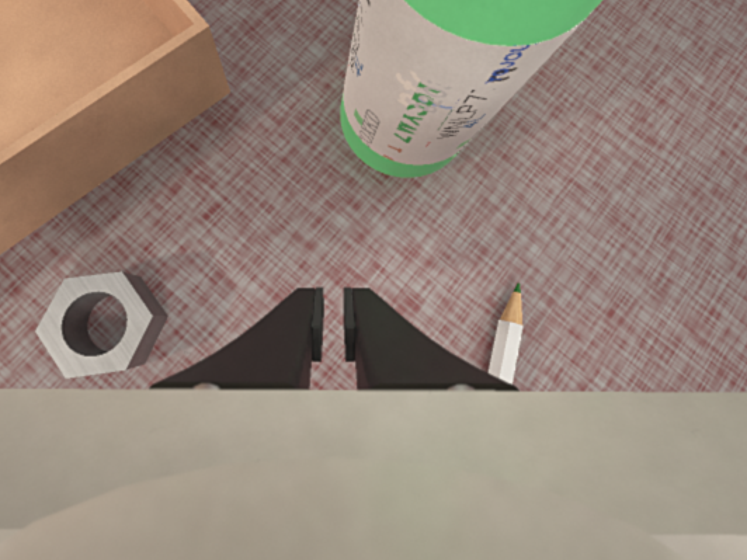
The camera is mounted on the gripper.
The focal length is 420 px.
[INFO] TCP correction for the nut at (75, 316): Left: 9 cm / down: 1 cm
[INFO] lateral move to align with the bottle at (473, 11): Right: 3 cm
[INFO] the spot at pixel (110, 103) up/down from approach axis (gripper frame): Up: 6 cm
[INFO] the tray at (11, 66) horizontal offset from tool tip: Left: 13 cm
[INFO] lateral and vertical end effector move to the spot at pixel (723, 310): Right: 16 cm / down: 2 cm
